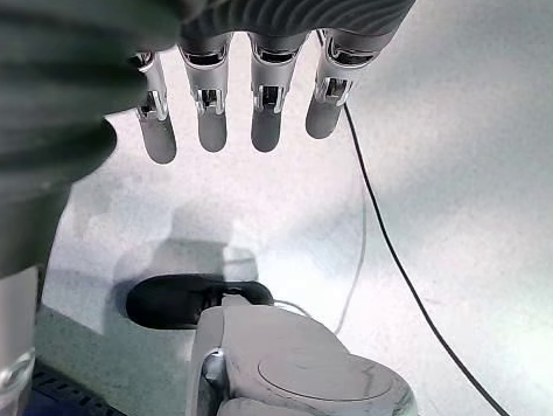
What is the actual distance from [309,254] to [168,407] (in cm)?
28.0

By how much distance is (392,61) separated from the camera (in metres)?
0.550

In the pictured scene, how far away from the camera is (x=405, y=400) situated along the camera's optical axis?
0.532ft

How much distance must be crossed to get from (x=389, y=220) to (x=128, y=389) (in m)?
0.421

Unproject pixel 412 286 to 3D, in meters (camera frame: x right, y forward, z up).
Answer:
(0.187, 0.536, -0.111)

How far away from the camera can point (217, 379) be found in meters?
0.194

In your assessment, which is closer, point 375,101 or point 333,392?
point 333,392

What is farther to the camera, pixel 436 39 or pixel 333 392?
pixel 436 39

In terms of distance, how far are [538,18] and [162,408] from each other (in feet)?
2.494

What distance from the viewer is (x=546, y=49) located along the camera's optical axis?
1.942ft

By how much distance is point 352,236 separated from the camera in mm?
529

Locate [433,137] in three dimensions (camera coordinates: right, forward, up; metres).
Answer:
(0.216, 0.554, 0.097)

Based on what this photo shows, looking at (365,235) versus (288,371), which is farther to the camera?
(365,235)

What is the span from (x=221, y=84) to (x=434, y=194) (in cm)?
46.1

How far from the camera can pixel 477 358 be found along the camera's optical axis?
53.9cm

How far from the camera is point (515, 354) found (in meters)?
0.548

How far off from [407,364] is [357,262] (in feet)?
0.510

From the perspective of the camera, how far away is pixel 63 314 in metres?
0.452

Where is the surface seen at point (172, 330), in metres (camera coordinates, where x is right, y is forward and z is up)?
(-0.140, 0.475, -0.165)

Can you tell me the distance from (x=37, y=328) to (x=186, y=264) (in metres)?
0.210

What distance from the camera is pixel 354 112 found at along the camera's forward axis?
53.9 cm
